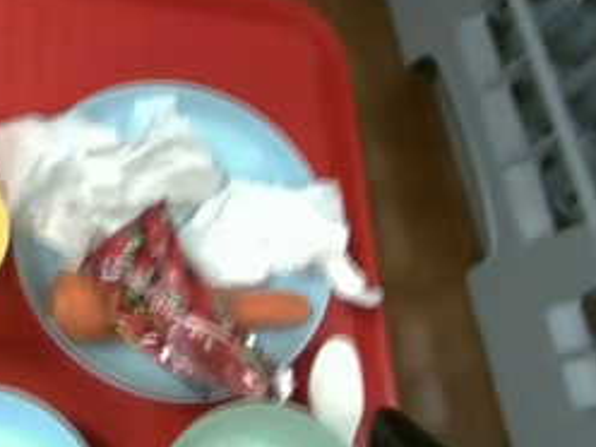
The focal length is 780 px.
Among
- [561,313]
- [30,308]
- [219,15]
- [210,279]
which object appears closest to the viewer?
[30,308]

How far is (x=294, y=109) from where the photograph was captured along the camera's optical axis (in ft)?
1.699

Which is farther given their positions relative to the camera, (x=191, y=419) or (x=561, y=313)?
(x=561, y=313)

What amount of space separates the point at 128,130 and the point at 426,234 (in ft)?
0.673

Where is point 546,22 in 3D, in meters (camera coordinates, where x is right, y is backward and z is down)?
(0.160, -0.538, -0.132)

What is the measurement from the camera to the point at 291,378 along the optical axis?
44.8 cm

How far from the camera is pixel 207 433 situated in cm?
38.9

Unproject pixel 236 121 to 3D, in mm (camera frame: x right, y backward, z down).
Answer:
(-38, -474, -62)

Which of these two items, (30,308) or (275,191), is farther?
(275,191)

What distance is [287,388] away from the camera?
1.336ft

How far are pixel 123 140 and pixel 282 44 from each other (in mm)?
164

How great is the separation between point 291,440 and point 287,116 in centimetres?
20.8

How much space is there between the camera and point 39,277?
39.8 cm

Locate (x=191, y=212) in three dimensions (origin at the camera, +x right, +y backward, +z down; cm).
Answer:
(-6.1, -43.7, -0.6)

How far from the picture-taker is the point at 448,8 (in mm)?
535

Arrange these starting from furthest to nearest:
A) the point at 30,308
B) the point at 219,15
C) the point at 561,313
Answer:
the point at 219,15 > the point at 561,313 > the point at 30,308

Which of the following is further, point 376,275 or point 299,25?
point 299,25

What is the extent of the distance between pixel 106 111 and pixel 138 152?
0.174ft

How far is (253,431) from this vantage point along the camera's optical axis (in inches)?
15.93

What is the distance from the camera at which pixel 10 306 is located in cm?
39.7

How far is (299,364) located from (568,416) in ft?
0.480

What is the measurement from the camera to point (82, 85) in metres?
0.458

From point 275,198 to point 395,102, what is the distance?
14.8 cm
